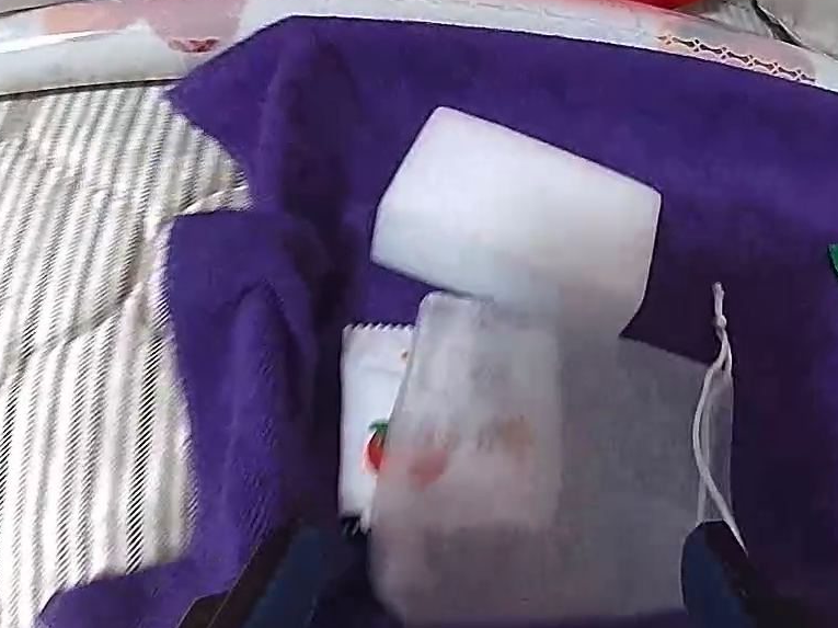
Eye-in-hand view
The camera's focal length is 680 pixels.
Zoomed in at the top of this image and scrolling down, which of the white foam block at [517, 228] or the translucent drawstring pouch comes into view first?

the white foam block

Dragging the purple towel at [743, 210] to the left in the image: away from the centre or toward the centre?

toward the centre

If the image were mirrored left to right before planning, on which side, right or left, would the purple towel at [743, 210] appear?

left

